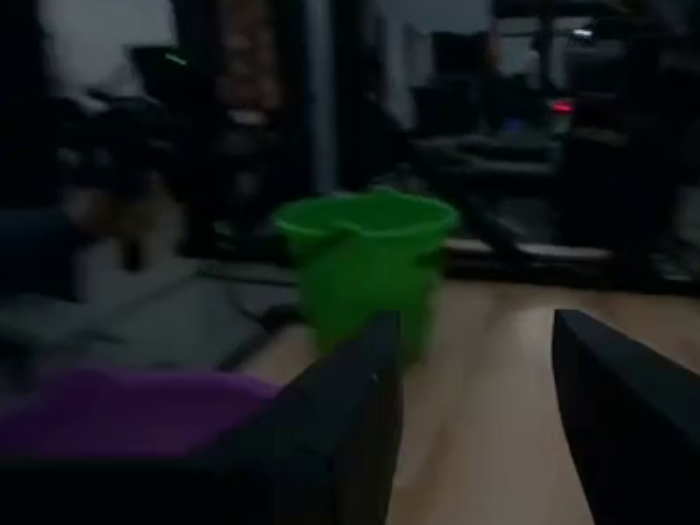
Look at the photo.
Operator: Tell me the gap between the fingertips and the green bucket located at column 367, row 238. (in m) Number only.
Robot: 0.369
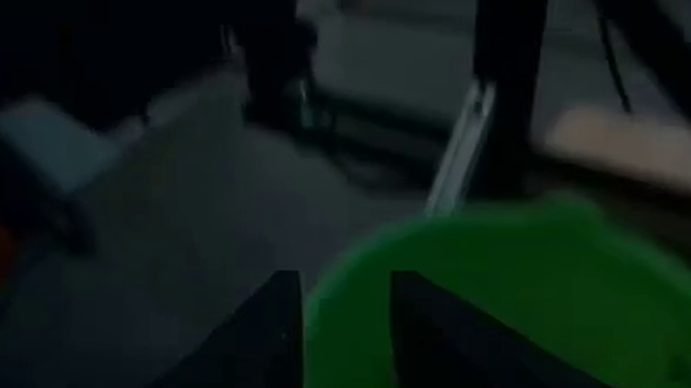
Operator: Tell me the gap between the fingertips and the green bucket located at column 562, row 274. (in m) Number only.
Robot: 0.186
